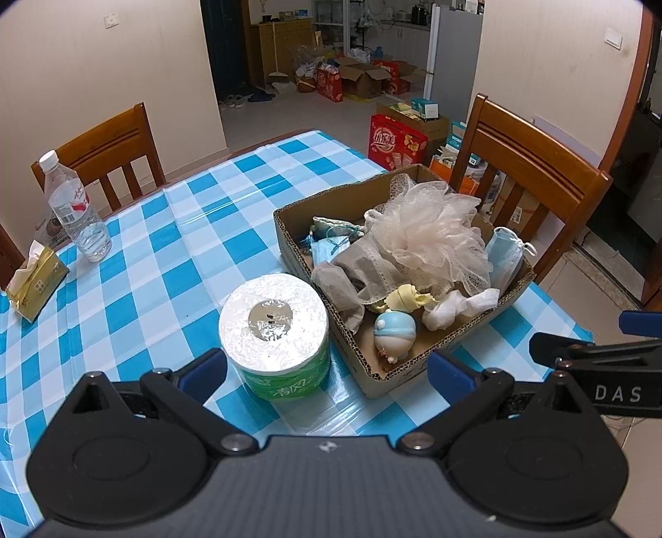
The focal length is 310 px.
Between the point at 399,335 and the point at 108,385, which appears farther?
the point at 399,335

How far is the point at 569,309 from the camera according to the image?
4.064ft

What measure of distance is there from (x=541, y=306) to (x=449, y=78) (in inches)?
81.69

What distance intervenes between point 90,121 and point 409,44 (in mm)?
4092

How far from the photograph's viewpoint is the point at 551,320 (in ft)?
1.213

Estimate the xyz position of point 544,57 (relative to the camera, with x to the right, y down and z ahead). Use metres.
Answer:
(1.102, -1.121, 0.961)

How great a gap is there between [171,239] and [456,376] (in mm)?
505

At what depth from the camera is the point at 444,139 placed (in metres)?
1.746

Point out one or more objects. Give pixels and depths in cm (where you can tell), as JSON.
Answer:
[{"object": "white sock", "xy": [455, 308], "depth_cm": 32.1}, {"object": "teal pouch", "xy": [331, 230], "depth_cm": 41.4}, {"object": "cardboard box", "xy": [364, 373], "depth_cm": 27.2}, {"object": "small doll", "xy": [395, 331], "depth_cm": 30.8}, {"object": "toilet paper roll", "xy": [275, 335], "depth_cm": 26.0}, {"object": "water bottle", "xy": [77, 211]}]

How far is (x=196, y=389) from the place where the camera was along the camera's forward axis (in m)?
0.105

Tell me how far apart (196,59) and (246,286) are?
2009 millimetres

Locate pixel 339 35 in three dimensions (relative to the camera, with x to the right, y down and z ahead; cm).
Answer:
(15.8, -312.2, 306.7)

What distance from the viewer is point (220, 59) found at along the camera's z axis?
2952 millimetres

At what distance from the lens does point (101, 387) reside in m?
0.071

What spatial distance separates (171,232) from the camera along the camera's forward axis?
1.623 ft

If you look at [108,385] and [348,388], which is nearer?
[108,385]

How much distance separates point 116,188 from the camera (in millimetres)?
1722
